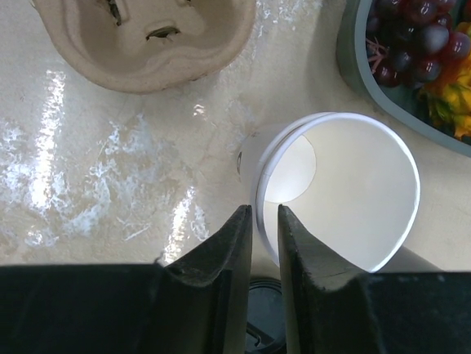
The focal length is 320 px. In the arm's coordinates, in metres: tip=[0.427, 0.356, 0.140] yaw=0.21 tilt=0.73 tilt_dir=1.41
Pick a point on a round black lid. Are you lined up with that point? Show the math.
Round black lid: at (265, 343)
Going straight down, the gripper lands at: (220, 166)
Gap right in the picture ≈ 0.032 m
Gap up in the picture ≈ -0.162 m
Picture right, in the arm's axes = (cos(yaw), sin(yaw)) = (cos(0.21), sin(0.21)) = (0.978, 0.208)
Picture up, in the arm's axes = (-sin(yaw), cos(yaw)) = (-0.208, 0.978)
Move = gap right × picture right + gap up × picture up = 0.032 × (0.978, 0.208) + (-0.162) × (-0.208, 0.978) = (0.065, -0.152) m
New position = tip + move = (0.427, 0.356) + (0.065, -0.152) = (0.492, 0.204) m
Length of the move = √(0.065² + (-0.152)²) = 0.165 m
Lined up (within 0.02 m)? 0.165 ≥ 0.02, so no
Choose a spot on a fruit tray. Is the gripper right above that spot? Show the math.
Fruit tray: at (356, 74)
Going straight down, the gripper lands at: (220, 166)
Gap right in the picture ≈ 0.085 m
Gap up in the picture ≈ 0.070 m
Picture right, in the arm's axes = (cos(yaw), sin(yaw)) = (cos(0.21), sin(0.21)) = (0.978, 0.208)
Picture up, in the arm's axes = (-sin(yaw), cos(yaw)) = (-0.208, 0.978)
Move = gap right × picture right + gap up × picture up = 0.085 × (0.978, 0.208) + 0.070 × (-0.208, 0.978) = (0.069, 0.086) m
New position = tip + move = (0.427, 0.356) + (0.069, 0.086) = (0.496, 0.442) m
Length of the move = √(0.069² + 0.086²) = 0.110 m
Lined up (within 0.02 m)? 0.110 ≥ 0.02, so no
